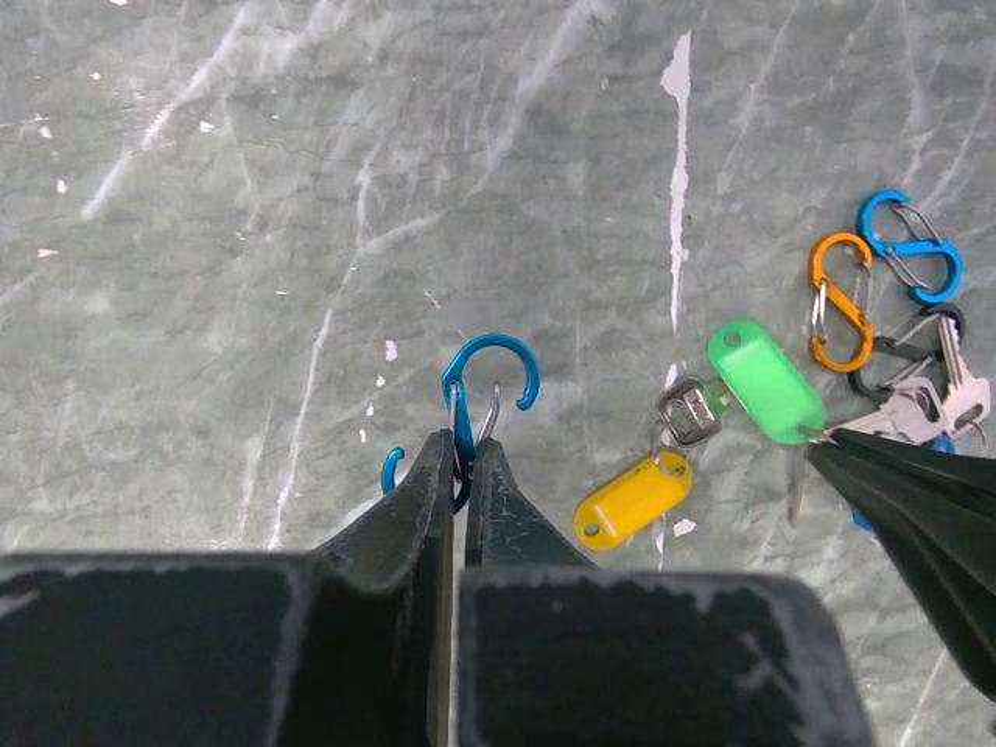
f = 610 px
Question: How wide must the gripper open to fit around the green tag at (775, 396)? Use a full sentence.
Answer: The true width of the green tag at (775, 396) is 2.1cm.

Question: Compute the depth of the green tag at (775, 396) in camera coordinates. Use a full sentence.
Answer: The depth of the green tag at (775, 396) is 20.8cm.

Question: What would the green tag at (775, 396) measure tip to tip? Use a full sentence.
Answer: Tip to tip, the green tag at (775, 396) measures about 4.8cm.

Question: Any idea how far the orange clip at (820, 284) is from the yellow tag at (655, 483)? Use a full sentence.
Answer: Taking depth into account, the orange clip at (820, 284) and the yellow tag at (655, 483) are 9.4cm apart.

